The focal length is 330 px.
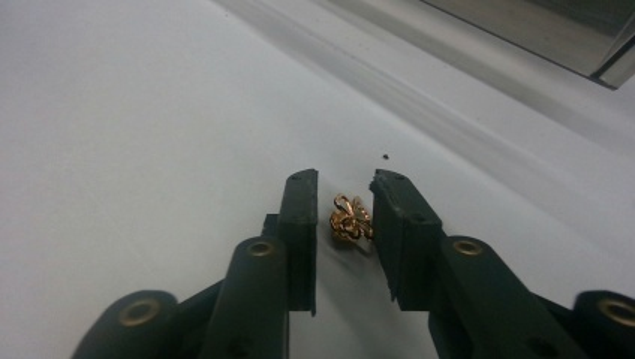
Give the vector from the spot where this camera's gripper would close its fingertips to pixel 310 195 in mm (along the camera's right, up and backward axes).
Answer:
(-10, 2, 29)

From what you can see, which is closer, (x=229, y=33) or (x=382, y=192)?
(x=382, y=192)

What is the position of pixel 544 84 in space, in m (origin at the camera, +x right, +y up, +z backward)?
(0.098, 0.041, -0.139)

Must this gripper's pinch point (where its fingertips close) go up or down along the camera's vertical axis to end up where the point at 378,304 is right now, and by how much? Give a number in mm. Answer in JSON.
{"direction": "down", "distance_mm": 32}

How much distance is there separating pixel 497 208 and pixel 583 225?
2.8 centimetres

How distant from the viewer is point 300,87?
5.61 inches

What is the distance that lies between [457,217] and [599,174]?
5.8cm

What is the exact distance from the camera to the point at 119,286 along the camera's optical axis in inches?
4.15

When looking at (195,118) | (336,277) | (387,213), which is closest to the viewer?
(387,213)

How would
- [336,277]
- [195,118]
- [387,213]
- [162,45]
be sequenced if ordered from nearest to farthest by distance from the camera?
[387,213] → [336,277] → [195,118] → [162,45]

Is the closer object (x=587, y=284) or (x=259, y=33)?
(x=587, y=284)

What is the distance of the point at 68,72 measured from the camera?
15.1cm

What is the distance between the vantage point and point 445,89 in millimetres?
140

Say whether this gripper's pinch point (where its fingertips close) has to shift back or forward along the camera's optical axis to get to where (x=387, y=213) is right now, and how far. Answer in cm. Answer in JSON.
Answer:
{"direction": "back", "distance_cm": 3.1}

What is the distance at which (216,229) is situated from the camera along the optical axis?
4.47 inches

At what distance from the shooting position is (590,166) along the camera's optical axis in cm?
12.0

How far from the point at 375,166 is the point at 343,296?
49 mm

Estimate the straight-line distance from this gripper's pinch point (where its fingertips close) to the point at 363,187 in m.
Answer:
0.01

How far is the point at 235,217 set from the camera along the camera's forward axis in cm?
11.6

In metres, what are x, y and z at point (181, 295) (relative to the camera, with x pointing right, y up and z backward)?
(-0.043, -0.037, -0.104)

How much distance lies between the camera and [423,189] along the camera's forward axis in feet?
0.39

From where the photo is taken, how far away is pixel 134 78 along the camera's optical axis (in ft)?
0.48

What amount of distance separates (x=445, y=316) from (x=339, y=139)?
79mm

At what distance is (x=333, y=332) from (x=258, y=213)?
4.7 centimetres

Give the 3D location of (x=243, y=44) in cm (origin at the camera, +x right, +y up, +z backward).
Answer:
(-3.5, 6.5, -15.6)

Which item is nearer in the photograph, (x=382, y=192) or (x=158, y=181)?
(x=382, y=192)
